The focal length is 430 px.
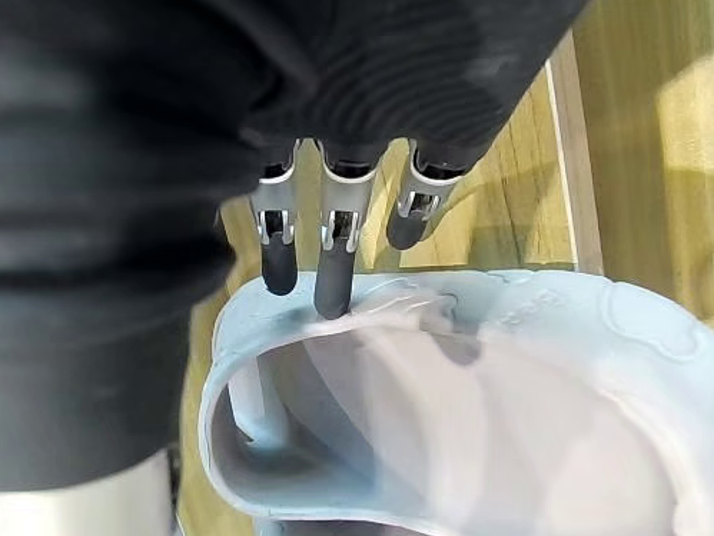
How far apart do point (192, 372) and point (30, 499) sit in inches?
8.43

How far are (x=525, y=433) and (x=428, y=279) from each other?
0.06 meters

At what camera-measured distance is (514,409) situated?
0.441ft

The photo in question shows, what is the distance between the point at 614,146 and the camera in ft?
0.80

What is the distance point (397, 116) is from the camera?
0.226 feet

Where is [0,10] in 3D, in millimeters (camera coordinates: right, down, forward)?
(-27, -20, 32)

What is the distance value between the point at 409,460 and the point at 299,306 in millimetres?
73

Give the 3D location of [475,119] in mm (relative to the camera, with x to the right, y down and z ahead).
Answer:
(19, -24, 74)

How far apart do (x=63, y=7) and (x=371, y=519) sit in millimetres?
177

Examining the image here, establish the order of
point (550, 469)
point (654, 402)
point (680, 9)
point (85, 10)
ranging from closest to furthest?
point (85, 10) < point (654, 402) < point (550, 469) < point (680, 9)

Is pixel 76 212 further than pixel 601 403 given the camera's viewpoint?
No

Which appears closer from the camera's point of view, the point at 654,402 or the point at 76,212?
the point at 76,212

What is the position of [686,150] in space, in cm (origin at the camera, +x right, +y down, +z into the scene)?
(15.7, -5.5, 22.5)

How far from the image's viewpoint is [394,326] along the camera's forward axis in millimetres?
148

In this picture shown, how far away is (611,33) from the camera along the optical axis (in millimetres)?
230

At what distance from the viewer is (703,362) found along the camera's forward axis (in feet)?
0.36

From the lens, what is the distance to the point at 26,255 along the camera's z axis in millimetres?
40

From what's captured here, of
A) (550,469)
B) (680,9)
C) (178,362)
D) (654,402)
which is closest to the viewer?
(178,362)

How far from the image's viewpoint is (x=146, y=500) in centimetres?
5.7

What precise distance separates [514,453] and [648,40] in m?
0.20

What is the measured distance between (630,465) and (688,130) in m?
0.18

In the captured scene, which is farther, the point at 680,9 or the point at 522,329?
the point at 680,9

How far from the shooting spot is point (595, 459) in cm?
12.1
